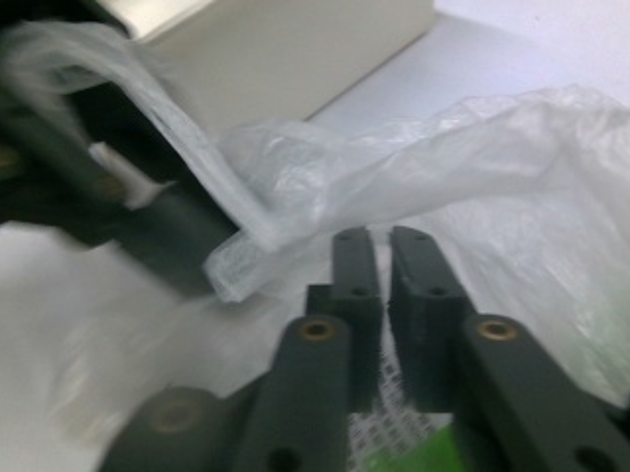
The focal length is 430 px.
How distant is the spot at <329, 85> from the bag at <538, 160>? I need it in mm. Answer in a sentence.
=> As the crow flies, the bag at <538, 160> to the spot at <329, 85> is 107 mm.
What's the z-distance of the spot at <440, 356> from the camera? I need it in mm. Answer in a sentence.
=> The distance between the lens and the spot at <440, 356> is 74 mm.
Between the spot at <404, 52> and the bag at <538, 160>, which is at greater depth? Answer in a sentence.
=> Between the spot at <404, 52> and the bag at <538, 160>, the object deeper in the scene is the spot at <404, 52>.
